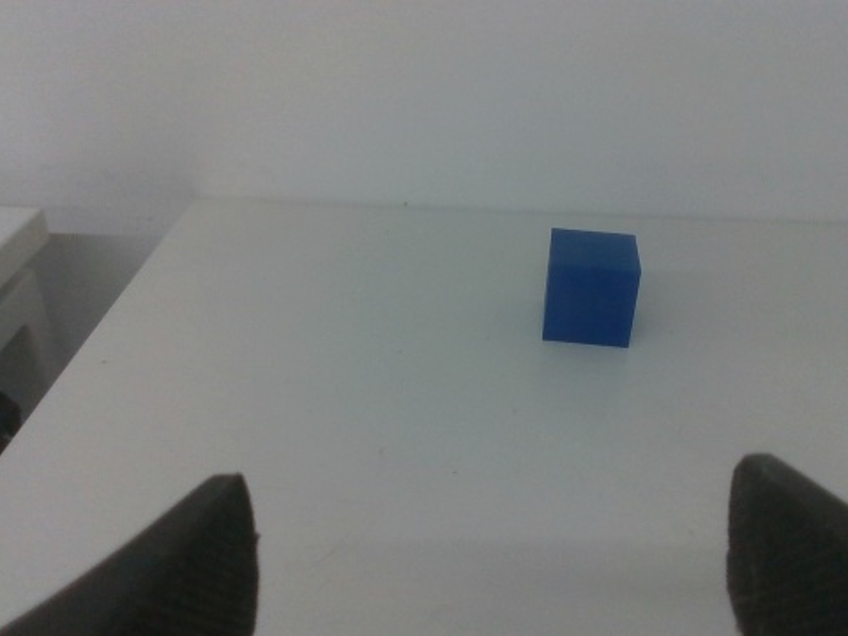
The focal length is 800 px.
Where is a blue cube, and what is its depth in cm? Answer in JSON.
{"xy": [594, 258], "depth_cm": 44.8}
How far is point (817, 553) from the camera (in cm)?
9.2
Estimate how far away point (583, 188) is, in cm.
63.2
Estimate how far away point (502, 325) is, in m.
0.489
